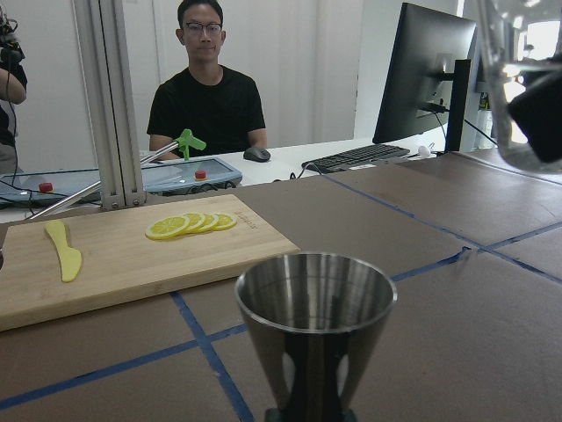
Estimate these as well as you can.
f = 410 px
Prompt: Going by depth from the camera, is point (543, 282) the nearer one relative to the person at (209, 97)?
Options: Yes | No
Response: Yes

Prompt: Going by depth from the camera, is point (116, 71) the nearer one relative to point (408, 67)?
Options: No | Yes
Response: Yes

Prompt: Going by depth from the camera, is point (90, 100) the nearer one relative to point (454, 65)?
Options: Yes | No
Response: Yes

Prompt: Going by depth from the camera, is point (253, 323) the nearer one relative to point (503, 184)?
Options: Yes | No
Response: Yes

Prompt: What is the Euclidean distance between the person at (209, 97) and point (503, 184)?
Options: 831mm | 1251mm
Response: 1251mm

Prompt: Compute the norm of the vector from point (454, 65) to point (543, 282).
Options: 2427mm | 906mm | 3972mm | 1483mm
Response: 906mm

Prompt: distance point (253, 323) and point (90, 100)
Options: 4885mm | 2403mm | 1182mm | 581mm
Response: 581mm

